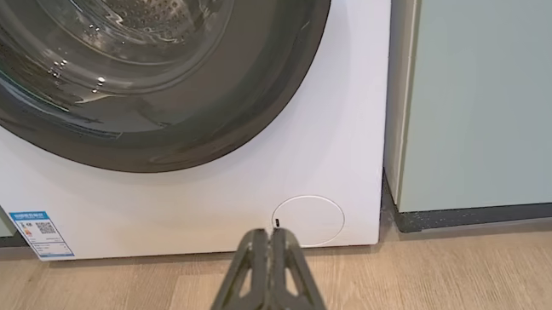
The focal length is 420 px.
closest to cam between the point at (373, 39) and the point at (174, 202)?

point at (373, 39)

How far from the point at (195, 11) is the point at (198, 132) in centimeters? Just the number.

14.3

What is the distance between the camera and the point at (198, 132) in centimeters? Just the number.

52.6

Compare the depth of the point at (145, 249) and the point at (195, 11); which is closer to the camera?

point at (195, 11)

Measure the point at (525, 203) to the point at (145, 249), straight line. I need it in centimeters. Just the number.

61.9

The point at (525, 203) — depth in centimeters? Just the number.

65.2

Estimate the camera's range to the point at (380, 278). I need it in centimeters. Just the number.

66.3

